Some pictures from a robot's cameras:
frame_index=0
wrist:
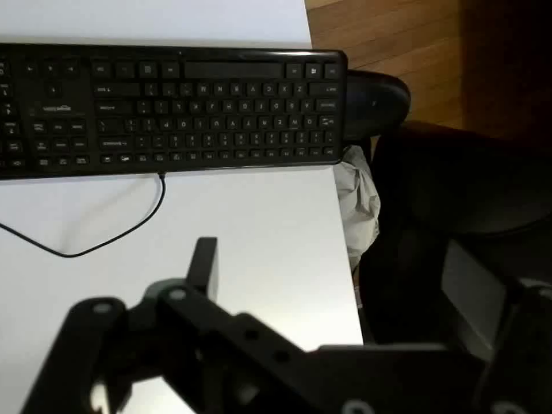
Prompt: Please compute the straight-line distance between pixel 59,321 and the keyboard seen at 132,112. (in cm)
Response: about 29.2 cm

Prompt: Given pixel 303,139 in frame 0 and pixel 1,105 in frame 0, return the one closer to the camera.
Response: pixel 1,105 in frame 0

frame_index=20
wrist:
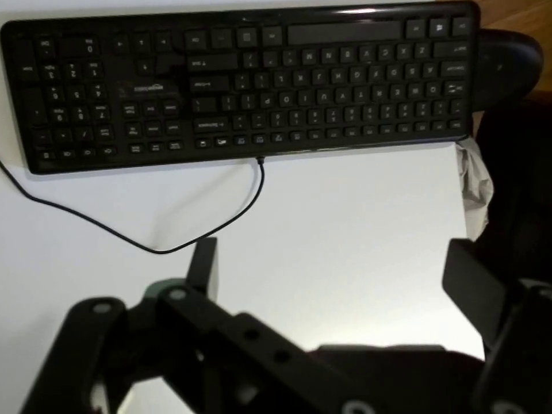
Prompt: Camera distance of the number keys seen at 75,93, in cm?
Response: about 37.7 cm

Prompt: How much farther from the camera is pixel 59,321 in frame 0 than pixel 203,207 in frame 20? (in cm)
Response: 7.1 cm

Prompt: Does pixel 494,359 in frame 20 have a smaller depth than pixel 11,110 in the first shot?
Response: yes

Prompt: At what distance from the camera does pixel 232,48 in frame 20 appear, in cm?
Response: about 39.5 cm

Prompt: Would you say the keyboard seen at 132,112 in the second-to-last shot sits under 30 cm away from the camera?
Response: no

